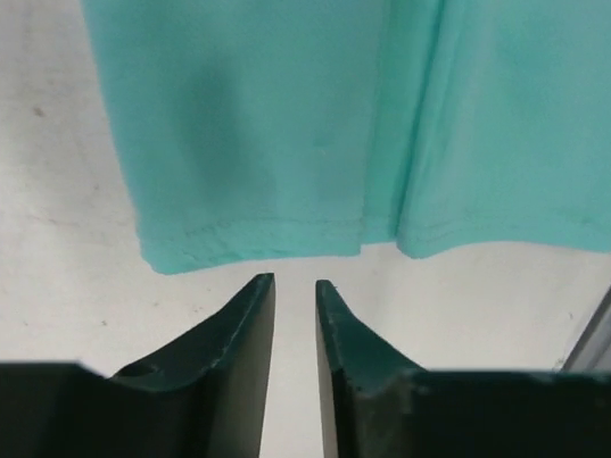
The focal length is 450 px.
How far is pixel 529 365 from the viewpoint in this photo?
0.963 ft

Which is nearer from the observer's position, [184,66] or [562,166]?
[184,66]

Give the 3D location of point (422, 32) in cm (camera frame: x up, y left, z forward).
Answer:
(6.8, -4.0, 15.4)

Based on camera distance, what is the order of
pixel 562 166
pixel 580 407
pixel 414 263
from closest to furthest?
pixel 580 407, pixel 562 166, pixel 414 263

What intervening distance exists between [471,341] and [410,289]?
0.069m

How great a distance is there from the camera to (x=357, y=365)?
0.252 feet

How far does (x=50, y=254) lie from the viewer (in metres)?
0.192

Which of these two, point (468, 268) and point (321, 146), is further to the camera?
point (468, 268)

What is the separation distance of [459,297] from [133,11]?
0.201 meters

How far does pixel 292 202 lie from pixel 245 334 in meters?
0.102

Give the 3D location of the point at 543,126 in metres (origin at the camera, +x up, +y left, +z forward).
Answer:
(0.042, -0.097, 0.182)

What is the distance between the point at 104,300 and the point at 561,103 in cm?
21.8

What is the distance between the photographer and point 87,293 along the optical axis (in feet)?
0.686

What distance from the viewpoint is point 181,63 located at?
0.150m

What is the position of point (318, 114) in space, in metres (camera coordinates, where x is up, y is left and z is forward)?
(0.043, -0.005, 0.168)

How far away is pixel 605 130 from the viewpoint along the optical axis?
18.6 centimetres

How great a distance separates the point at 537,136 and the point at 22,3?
0.625 feet

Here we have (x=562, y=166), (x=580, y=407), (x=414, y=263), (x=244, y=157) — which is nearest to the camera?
(x=580, y=407)

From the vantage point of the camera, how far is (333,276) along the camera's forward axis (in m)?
0.221

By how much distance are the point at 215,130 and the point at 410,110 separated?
0.074 meters

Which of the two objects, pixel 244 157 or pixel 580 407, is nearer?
pixel 580 407

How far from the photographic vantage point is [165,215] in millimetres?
187

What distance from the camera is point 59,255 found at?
7.61 inches
